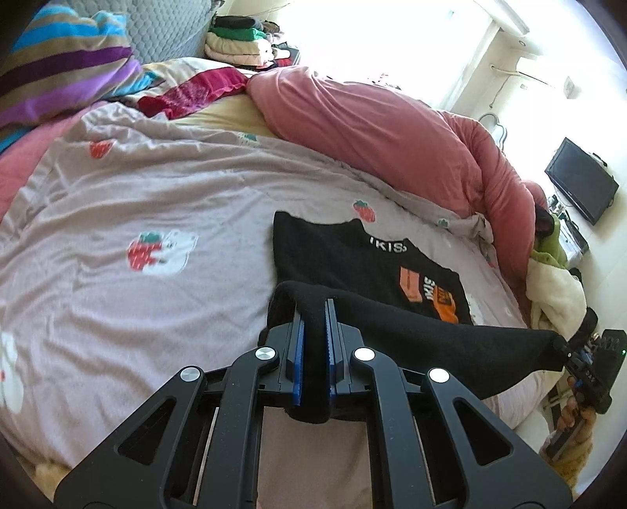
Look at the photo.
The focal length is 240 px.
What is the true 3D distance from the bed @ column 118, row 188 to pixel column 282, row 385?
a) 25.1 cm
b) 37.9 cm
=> b
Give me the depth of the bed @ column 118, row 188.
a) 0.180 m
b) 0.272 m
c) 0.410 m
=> b
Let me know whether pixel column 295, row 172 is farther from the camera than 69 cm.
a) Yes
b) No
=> b
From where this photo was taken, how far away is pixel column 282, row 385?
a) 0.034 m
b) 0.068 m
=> b
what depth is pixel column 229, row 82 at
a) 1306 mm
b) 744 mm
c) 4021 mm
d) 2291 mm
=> b
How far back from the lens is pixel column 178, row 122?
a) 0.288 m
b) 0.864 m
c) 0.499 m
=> c
